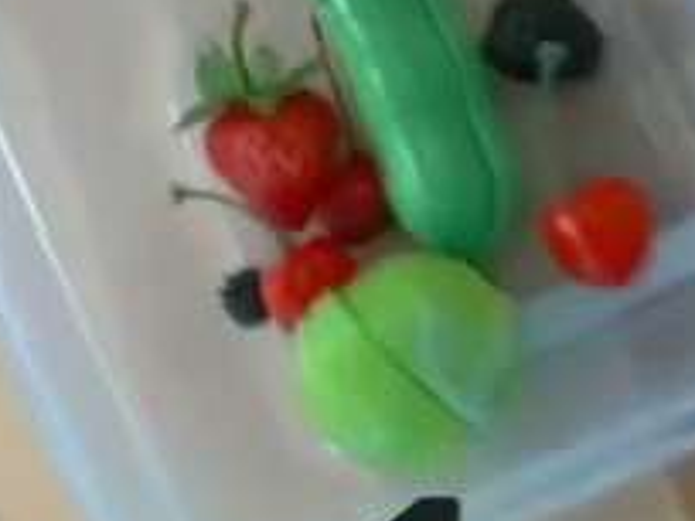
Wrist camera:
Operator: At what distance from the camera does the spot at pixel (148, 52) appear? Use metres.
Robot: 0.304
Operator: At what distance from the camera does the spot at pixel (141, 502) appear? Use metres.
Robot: 0.308
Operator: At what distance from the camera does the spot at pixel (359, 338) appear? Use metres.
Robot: 0.235
